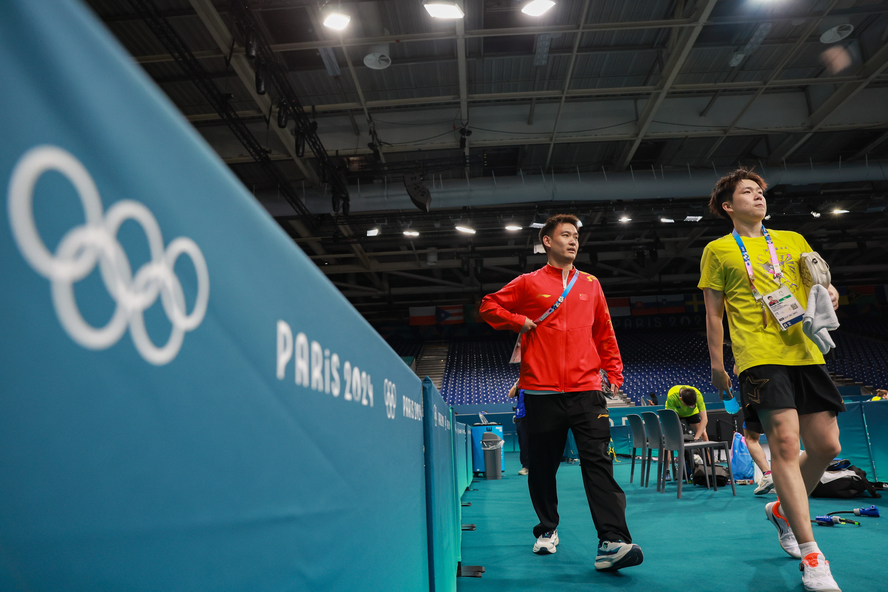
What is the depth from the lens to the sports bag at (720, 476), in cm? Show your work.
Edges: (693, 474), (729, 477)
Real span across the view ~ 35.4 cm
Apparent span = sqrt((729 - 693)**2 + (477 - 474)**2) = 36 px
Focal length ~ 540 px
Distance from the camera = focal length * real span / apparent span = 540 * 35.4 / 36 = 531.0 cm
